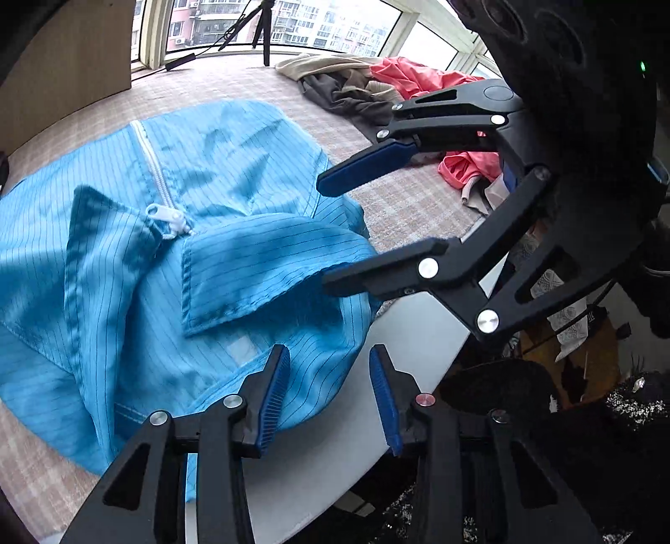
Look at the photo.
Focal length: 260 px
Checking pixel [315, 302] against pixel [287, 141], the farther from the camera turns out to be pixel [287, 141].
The camera is separated from pixel [336, 81] by 13 inches.
Pixel [313, 129] lies at roughly 11 inches from the camera.
Measured in 3D, the distance from pixel [313, 129] to pixel [336, 81] is 6 inches.
Pixel [340, 143] has a depth from the camera of 11 inches.
The estimated depth of pixel [273, 248] from the camera is 5 inches.
The depth of pixel [314, 432] is 6 inches.
distance from pixel [314, 432] to pixel [315, 302] is roughly 4 inches
